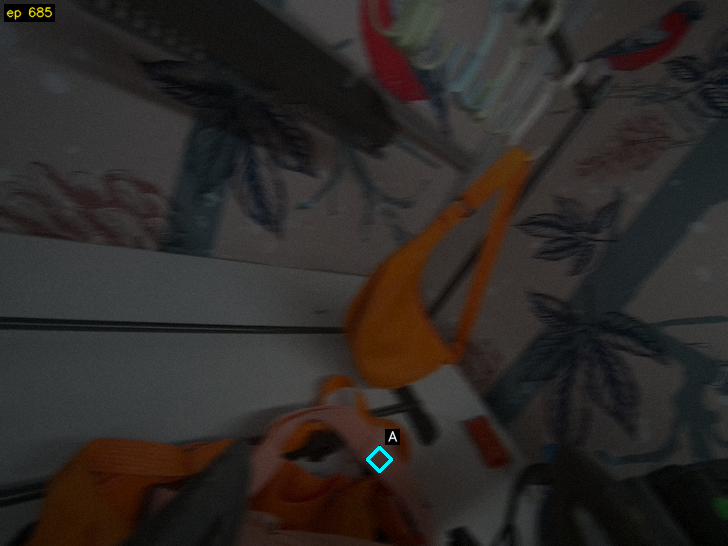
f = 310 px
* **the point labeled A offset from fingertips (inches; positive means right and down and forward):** (-1.0, 11.9, 8.0)
